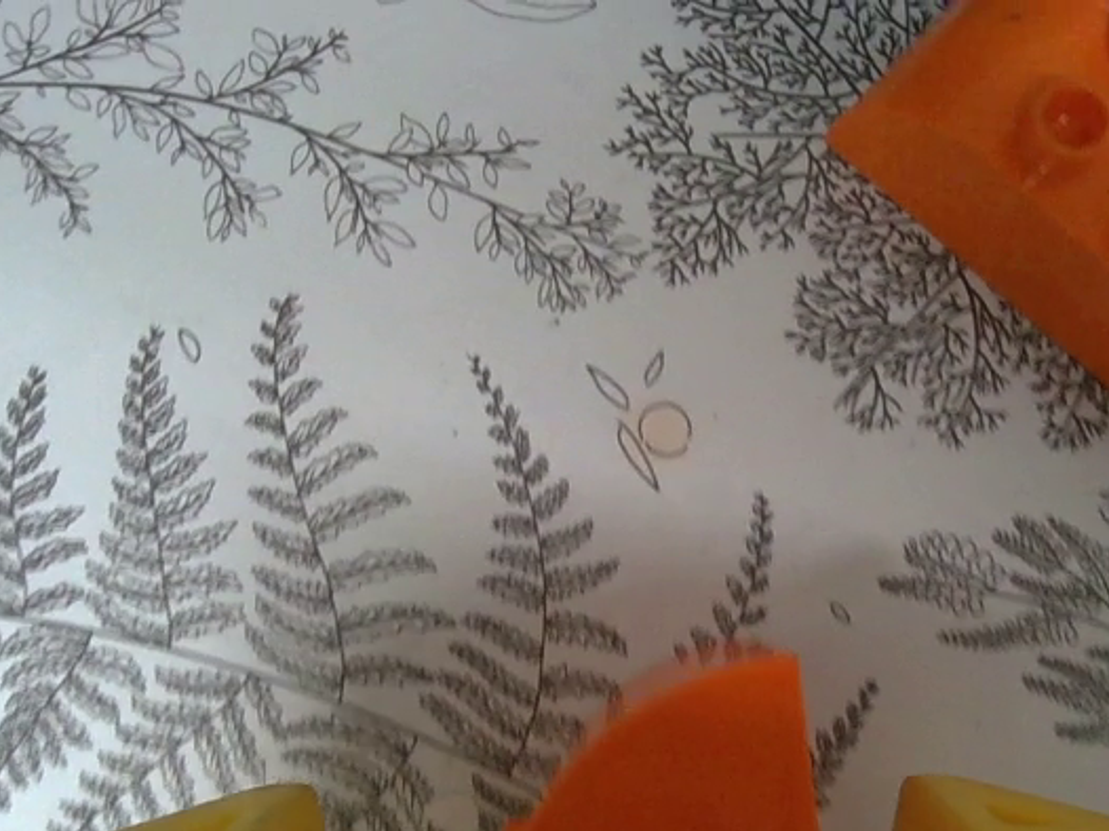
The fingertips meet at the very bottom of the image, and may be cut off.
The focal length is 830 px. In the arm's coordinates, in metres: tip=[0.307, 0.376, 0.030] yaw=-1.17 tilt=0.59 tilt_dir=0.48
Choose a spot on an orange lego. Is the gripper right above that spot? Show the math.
Orange lego: at (1074, 142)
Going straight down, the gripper lands at: (611, 819)
Gap right in the picture ≈ 0.057 m
Gap up in the picture ≈ 0.077 m
Picture right, in the arm's axes = (cos(yaw), sin(yaw)) = (cos(-1.17), sin(-1.17)) = (0.390, -0.921)
Picture up, in the arm's axes = (-sin(yaw), cos(yaw)) = (0.921, 0.390)
Move = gap right × picture right + gap up × picture up = 0.057 × (0.390, -0.921) + 0.077 × (0.921, 0.390) = (0.093, -0.022) m
Goal = tip + move = (0.307, 0.376) + (0.093, -0.022) = (0.400, 0.354) m
Distance to move = √(0.093² + (-0.022)²) = 0.096 m
Lined up (within 0.02 m)? 0.096 ≥ 0.02, so no
